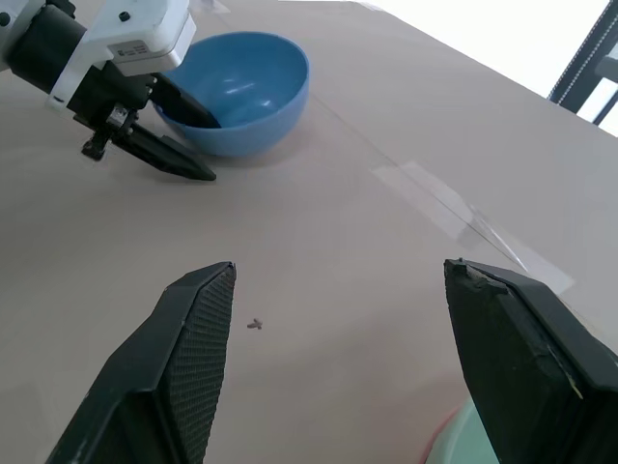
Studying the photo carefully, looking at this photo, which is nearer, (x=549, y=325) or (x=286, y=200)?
(x=549, y=325)

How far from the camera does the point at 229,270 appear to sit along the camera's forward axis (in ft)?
0.324

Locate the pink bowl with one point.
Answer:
[445,422]

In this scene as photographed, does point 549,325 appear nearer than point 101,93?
Yes

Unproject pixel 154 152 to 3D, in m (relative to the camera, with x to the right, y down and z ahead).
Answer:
(-0.108, -0.057, 0.273)

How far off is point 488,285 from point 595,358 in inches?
0.88

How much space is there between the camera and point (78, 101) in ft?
0.744

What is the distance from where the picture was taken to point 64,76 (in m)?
0.212

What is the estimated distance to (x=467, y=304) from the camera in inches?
3.41

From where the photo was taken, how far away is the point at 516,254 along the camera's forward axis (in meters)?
0.321

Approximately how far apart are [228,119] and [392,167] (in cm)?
16.5

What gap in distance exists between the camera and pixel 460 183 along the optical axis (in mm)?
381

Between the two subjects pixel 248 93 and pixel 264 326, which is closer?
pixel 264 326

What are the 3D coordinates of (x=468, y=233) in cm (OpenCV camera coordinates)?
(14.3, 0.2, 32.9)

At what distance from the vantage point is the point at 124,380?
0.059 m

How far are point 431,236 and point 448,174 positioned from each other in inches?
4.07

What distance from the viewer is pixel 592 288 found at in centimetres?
30.9

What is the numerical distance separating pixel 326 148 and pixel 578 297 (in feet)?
0.817
